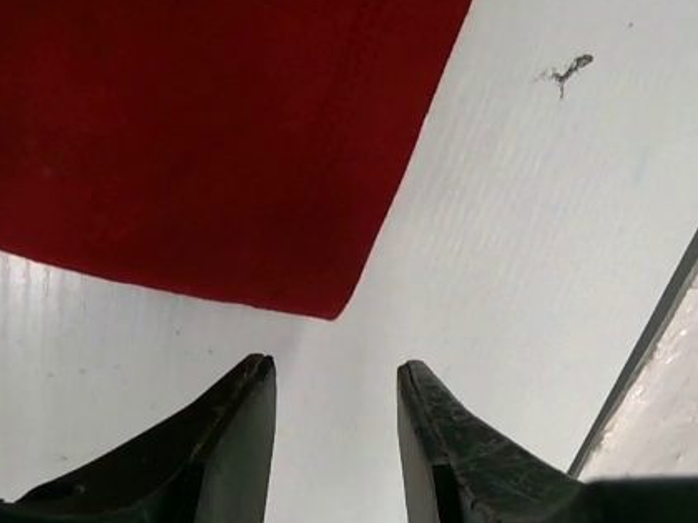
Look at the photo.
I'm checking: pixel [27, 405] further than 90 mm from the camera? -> Yes.
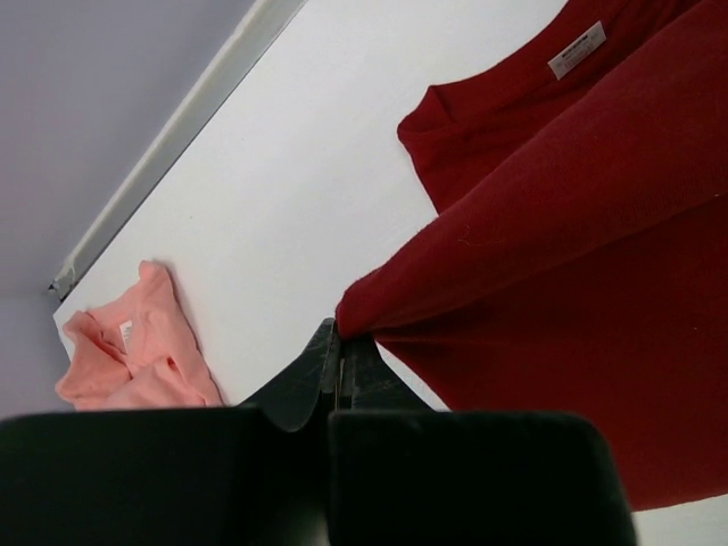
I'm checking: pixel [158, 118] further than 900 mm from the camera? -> No.
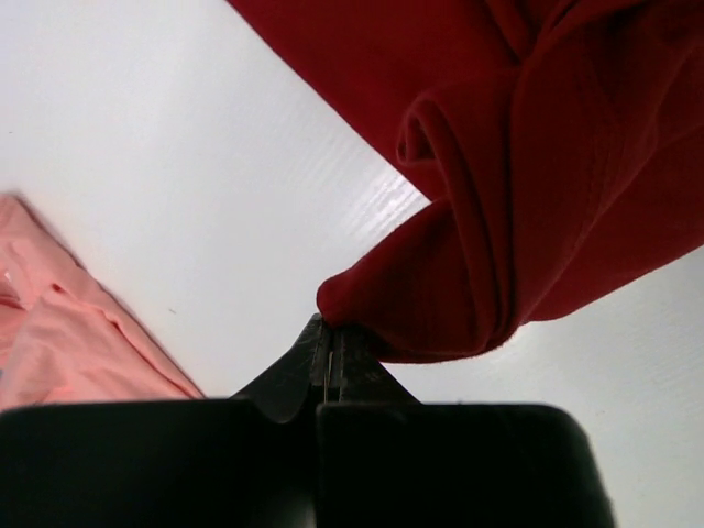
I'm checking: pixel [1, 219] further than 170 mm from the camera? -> Yes.
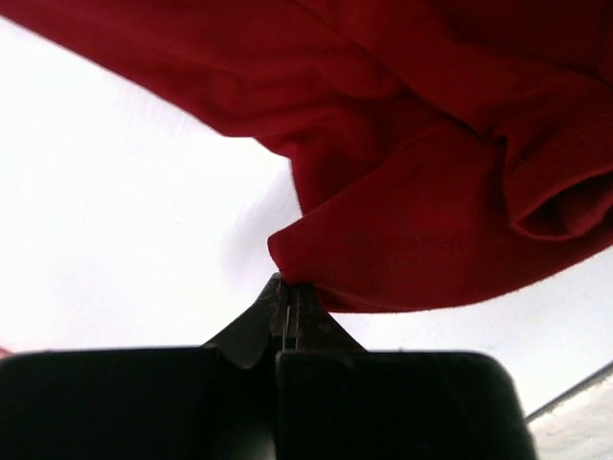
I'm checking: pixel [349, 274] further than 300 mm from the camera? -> No.
